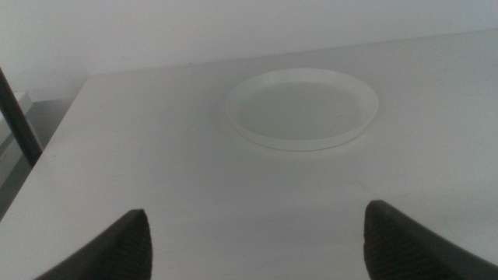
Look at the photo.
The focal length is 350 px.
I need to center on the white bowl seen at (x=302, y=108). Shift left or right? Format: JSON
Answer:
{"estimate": "right"}
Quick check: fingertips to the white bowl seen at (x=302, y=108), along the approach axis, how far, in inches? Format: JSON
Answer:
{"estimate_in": 13.2}
